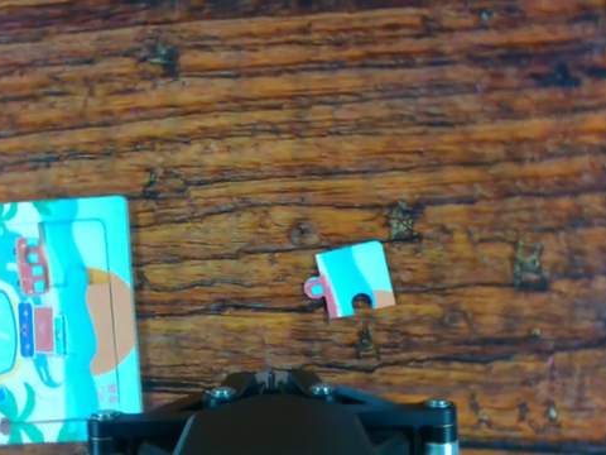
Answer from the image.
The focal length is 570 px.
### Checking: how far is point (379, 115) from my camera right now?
347 mm

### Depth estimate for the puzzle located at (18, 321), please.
346 mm

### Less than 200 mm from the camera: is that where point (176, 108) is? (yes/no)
No

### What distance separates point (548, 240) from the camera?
348 mm

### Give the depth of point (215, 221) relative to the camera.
349 mm

